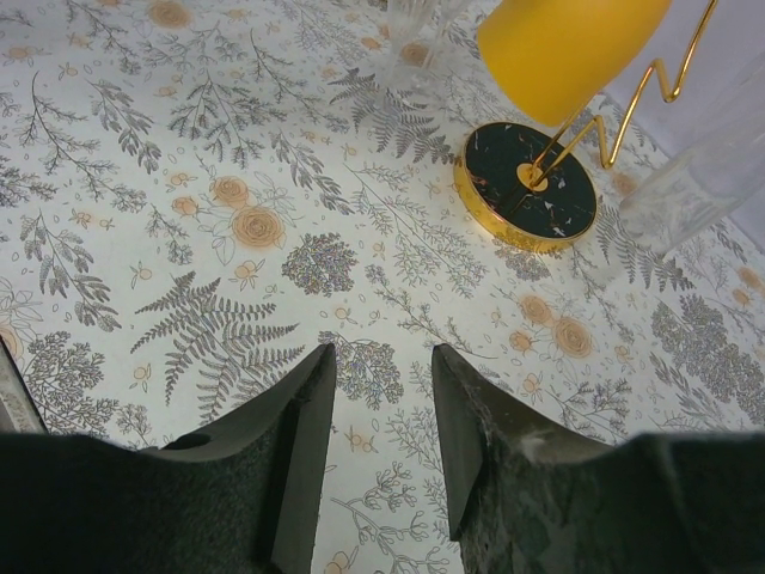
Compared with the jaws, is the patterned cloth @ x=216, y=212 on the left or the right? Left.
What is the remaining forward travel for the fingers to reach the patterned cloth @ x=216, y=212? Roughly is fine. 8 inches.
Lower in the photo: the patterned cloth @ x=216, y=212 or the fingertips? The fingertips.
